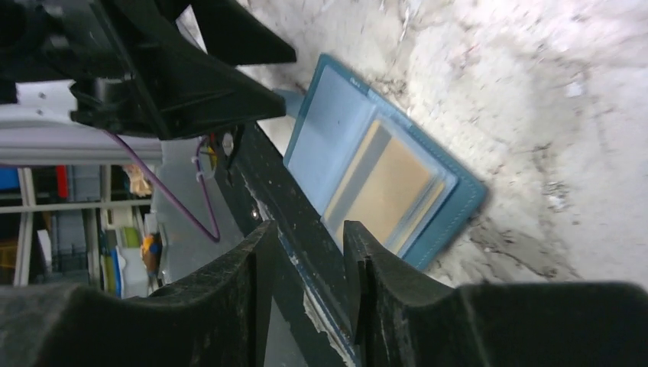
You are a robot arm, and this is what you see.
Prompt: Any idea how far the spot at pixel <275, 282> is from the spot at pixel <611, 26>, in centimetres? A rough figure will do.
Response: 31 centimetres

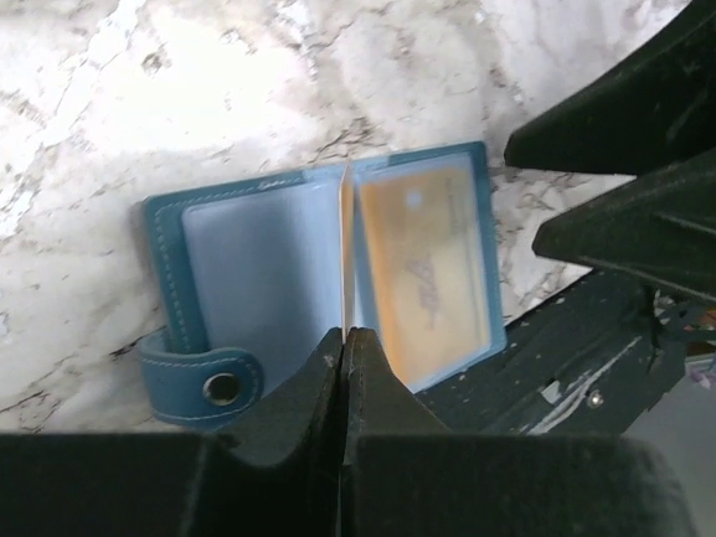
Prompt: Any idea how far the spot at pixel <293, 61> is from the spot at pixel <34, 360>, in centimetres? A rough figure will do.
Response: 13 centimetres

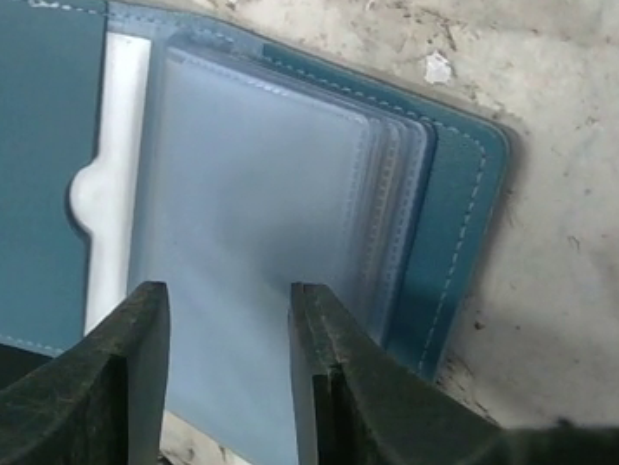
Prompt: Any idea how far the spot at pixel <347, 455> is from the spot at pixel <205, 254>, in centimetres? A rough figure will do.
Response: 10 centimetres

